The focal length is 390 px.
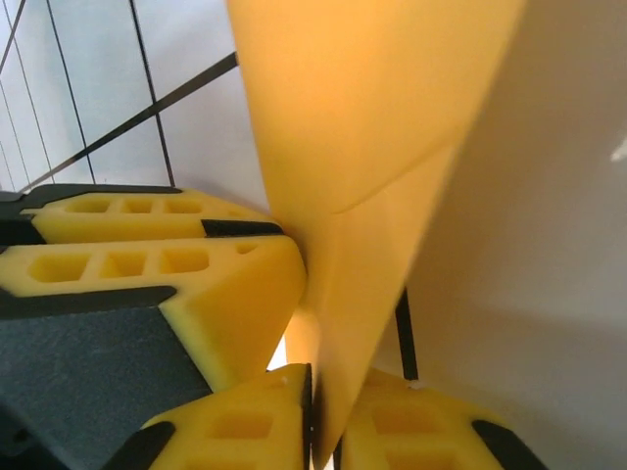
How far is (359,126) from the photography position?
78 millimetres

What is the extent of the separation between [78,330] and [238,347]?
3.0cm

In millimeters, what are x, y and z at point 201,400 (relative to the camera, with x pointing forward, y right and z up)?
(70, -20, -29)

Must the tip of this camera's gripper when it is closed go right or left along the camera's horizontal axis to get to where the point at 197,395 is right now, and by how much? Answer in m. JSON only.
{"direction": "left", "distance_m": 0.025}

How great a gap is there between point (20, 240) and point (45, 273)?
0.85 inches

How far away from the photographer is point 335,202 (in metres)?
0.09

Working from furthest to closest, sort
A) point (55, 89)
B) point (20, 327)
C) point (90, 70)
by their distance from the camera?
point (55, 89) → point (90, 70) → point (20, 327)

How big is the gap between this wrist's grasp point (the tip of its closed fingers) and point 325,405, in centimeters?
1.6

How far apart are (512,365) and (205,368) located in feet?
0.19

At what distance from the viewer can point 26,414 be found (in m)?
0.07

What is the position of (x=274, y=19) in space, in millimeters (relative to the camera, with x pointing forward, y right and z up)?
(88, -9, 51)

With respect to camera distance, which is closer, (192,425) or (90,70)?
(192,425)

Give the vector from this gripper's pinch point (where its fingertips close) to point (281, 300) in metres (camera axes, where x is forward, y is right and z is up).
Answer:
(0.000, -0.010, 0.020)

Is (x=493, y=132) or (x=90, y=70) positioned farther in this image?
(x=90, y=70)

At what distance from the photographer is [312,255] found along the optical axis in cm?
9.8

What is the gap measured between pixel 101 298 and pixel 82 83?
7.01 inches

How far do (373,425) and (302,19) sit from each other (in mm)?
81

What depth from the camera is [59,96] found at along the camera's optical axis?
23.0 centimetres

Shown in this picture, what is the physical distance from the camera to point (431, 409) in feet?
0.22

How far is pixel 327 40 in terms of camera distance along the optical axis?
0.08 meters

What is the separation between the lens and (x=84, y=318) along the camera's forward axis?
63mm

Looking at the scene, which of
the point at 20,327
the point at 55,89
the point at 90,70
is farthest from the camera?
the point at 55,89

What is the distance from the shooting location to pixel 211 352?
0.07m

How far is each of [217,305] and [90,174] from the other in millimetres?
192

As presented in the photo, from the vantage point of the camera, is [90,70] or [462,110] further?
[90,70]

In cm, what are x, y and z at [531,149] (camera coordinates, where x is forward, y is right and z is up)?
(6.0, 3.4, 1.4)

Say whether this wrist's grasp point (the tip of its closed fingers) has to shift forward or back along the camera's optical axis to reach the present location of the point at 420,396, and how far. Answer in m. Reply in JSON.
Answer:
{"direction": "back", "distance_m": 0.023}
